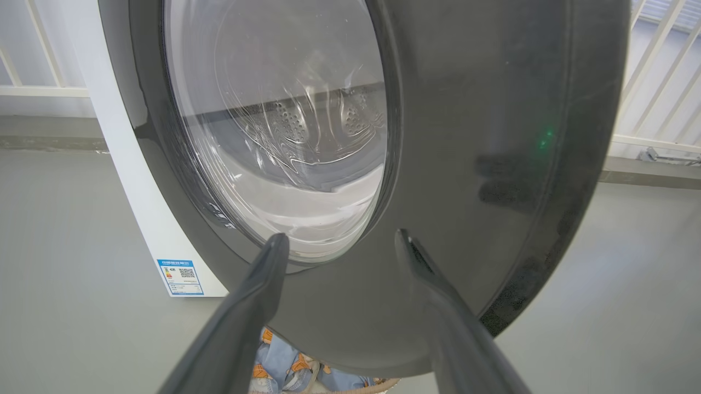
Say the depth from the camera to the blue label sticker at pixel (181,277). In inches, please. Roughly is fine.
That's 21 in.

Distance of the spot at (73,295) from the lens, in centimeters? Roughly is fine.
Around 55 cm.

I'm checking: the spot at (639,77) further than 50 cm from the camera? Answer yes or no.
yes

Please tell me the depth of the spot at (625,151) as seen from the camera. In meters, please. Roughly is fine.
1.45 m, roughly.

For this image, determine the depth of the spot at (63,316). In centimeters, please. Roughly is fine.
Roughly 51 cm from the viewpoint.

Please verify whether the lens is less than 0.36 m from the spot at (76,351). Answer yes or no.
no

